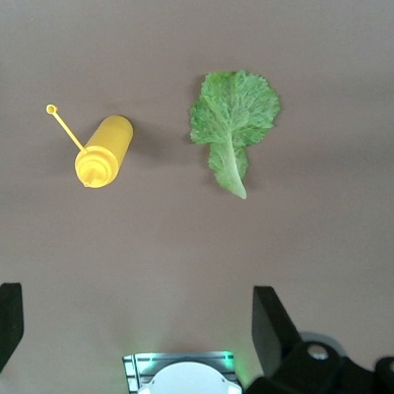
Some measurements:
(1) For the hand to aim right at the lettuce at column 235, row 116, up or down according to its camera? Tell me briefly.
Solution: Up, in the camera frame.
(2) how far in front of the tool tip is the lettuce at column 235, row 116, along the approach
Tell me briefly.
Solution: 365 mm from the fingertips.
(3) How far should the hand move laterally to line up with the lettuce at column 235, row 116? Tell me briefly.
Solution: 104 mm right, roughly.
